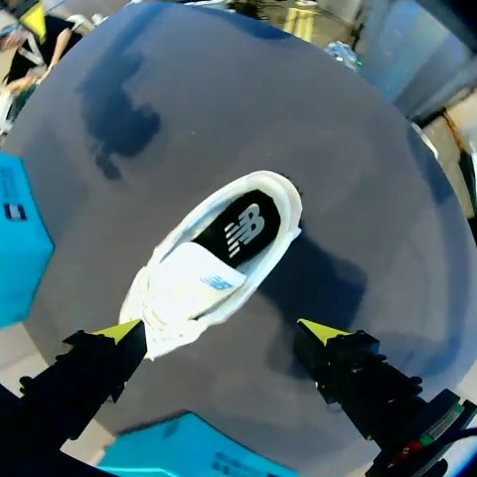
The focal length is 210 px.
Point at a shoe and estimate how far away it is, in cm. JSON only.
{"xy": [209, 265], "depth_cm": 16.5}
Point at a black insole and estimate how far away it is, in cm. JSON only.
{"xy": [244, 229], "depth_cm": 22.5}
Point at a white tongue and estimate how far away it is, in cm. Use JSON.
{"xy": [191, 280], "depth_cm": 17.5}
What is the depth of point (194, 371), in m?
0.280
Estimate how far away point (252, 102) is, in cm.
26.0
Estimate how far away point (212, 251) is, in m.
0.234
